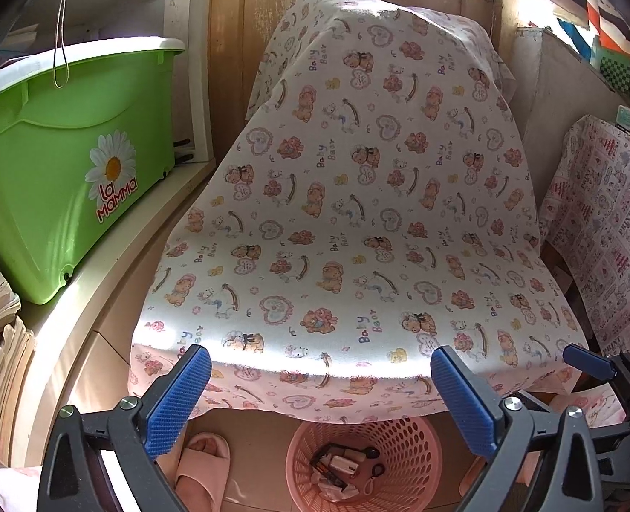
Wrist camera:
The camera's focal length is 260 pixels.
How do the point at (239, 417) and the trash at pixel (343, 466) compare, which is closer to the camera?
The nearer one is the trash at pixel (343, 466).
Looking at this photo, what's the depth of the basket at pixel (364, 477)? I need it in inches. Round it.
Maybe 16 inches.
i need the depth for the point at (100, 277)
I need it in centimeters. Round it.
About 24 centimeters from the camera.
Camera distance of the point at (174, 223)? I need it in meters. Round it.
Its depth is about 0.41 meters.
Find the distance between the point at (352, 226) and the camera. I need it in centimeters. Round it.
36 centimeters.
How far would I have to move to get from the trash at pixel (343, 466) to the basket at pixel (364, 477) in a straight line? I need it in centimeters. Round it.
I'd say 9 centimeters.
